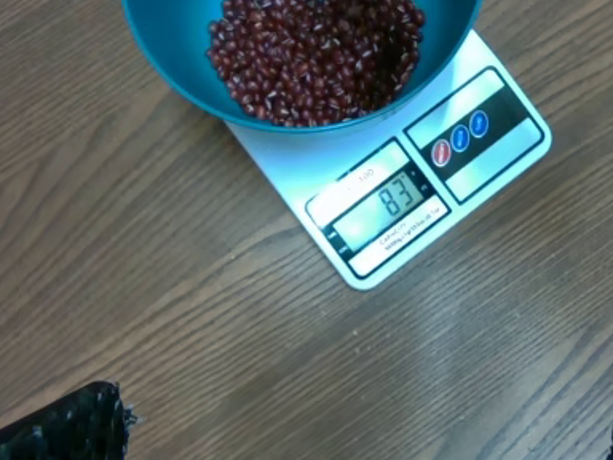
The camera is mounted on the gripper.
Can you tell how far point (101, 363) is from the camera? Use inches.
About 13.0 in
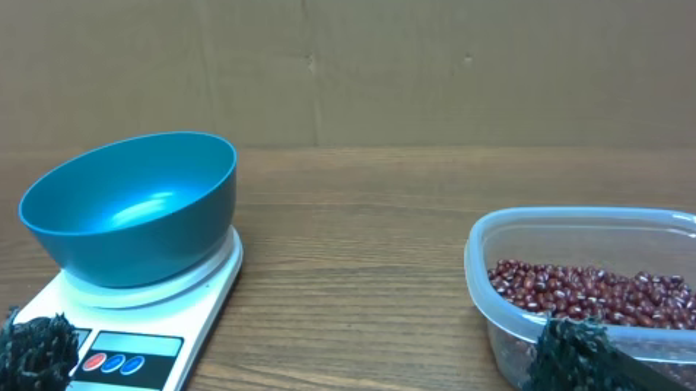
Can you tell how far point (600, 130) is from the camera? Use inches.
About 22.9 in
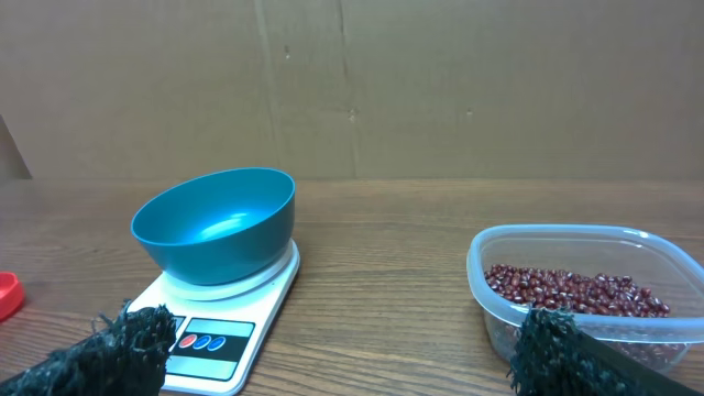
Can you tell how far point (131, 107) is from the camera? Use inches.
About 27.9 in
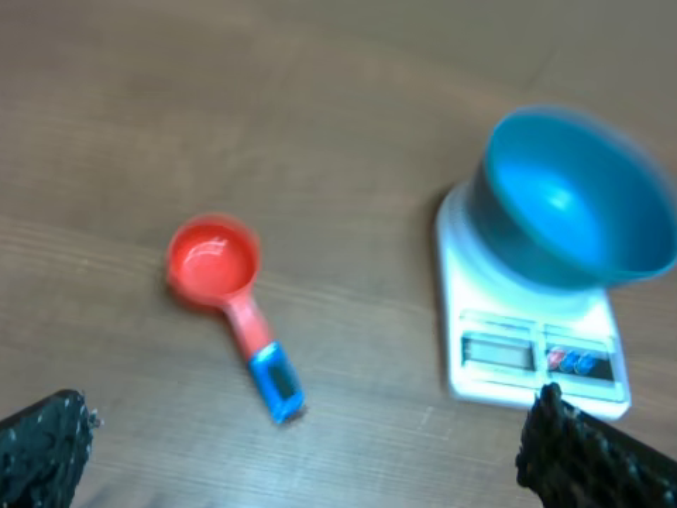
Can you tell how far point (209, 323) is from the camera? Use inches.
About 12.8 in
